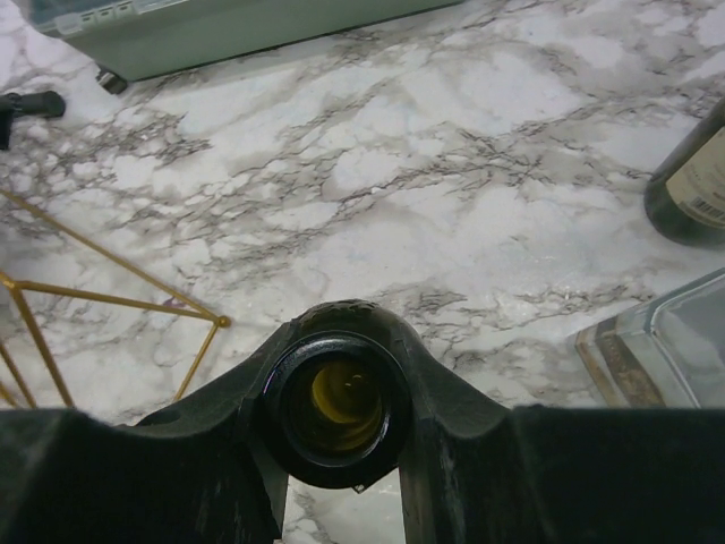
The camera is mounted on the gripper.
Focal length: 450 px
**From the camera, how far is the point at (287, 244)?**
Its depth is about 42.5 centimetres.

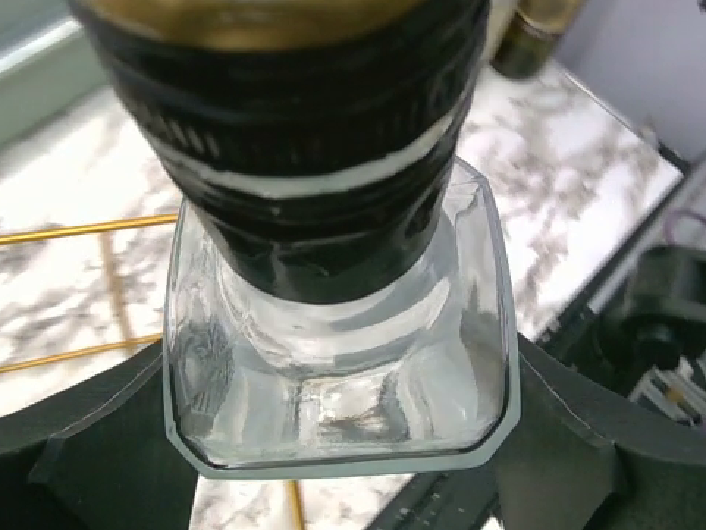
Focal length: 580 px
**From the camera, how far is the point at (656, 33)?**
Its depth is about 63.6 centimetres.

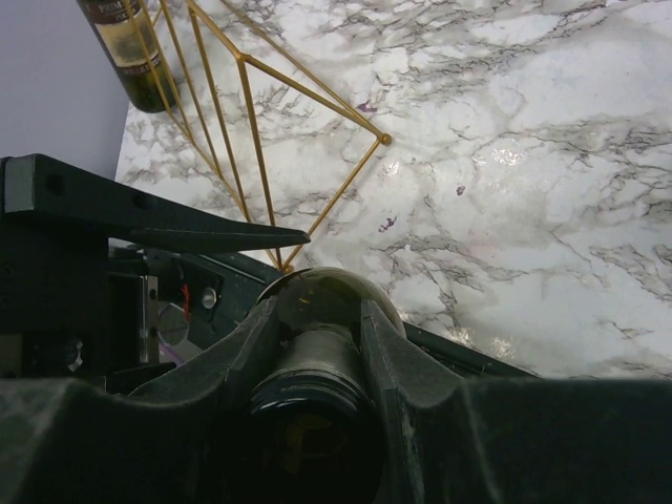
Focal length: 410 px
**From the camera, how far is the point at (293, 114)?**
Its depth is about 51.5 centimetres.

